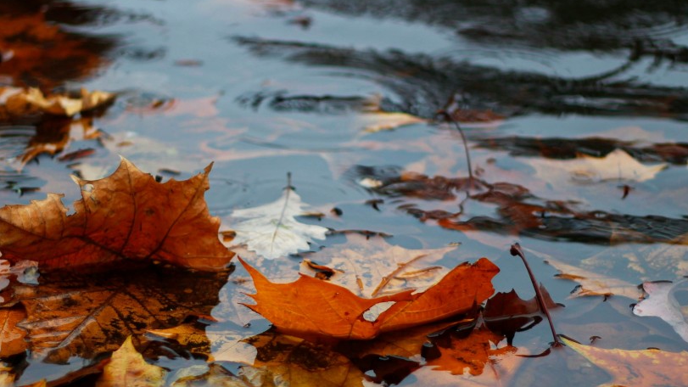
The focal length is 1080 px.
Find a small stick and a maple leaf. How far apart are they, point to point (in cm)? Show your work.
Small stick: pixel (537, 292), depth ≈ 54.5 cm
Maple leaf: pixel (114, 225), depth ≈ 56.3 cm
Offset in the image plane ≈ 22.0 cm
Depth offset = 56.3 - 54.5 = 1.8 cm
Distance = √(offset in the image plane² + depth offset²) = √(22.0² + 1.8²) = 22.1 cm
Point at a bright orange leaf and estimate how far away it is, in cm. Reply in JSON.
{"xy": [354, 310], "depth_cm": 50.8}
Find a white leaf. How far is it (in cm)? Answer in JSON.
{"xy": [276, 227], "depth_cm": 62.4}
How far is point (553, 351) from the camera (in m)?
0.530
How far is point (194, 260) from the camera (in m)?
0.580
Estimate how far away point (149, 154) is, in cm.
72.3
